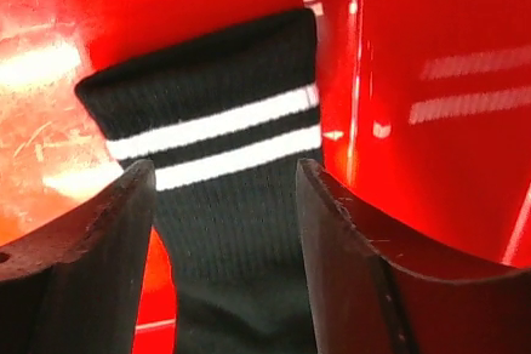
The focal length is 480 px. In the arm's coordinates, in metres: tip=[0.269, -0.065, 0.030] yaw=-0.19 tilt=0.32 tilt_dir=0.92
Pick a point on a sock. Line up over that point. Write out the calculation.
Sock: pixel (221, 107)
Spot straight below the gripper: (217, 143)
Offset right in the image ≈ 0.001 m
Offset up in the image ≈ 0.015 m
Image right, in the arm's axes = (cos(yaw), sin(yaw)) = (cos(-0.19), sin(-0.19)) = (0.982, -0.189)
Image up, in the arm's axes = (-sin(yaw), cos(yaw)) = (0.189, 0.982)
Move = offset right * image right + offset up * image up = 0.001 * (0.982, -0.189) + 0.015 * (0.189, 0.982) = (0.004, 0.015) m
Target = tip + move = (0.269, -0.065) + (0.004, 0.015) = (0.273, -0.050) m
Length of the move = sqrt(0.004^2 + 0.015^2) = 0.016 m
Lined up already (within 0.02 m)? 0.016 < 0.02, so yes
